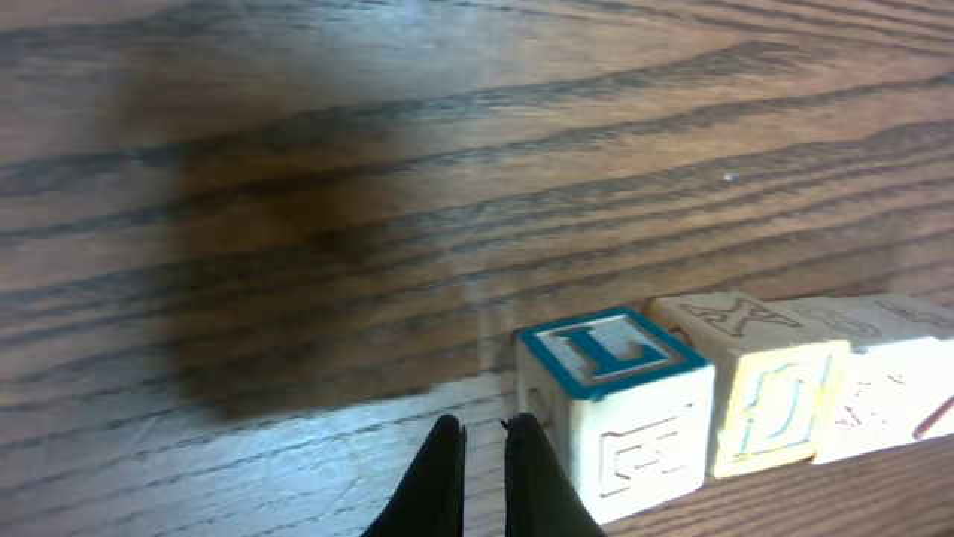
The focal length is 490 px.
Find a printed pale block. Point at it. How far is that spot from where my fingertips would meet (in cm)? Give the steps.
Where the fingertips would meet: at (473, 441), depth ≈ 9.5 cm
Printed pale block: at (896, 393), depth ≈ 11.1 cm
Ahead = object depth - fingertip depth = 11.1 - 9.5 = 1.6 cm
Right of the fingertips ≈ 9.8 cm
Down from the fingertips ≈ -0.5 cm
Total distance = √(ahead² + right² + down²) = √(1.6² + 9.8² + (-0.5)²) = 9.9 cm
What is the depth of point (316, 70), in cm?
8.2
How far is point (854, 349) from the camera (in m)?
0.103
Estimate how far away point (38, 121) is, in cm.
7.3
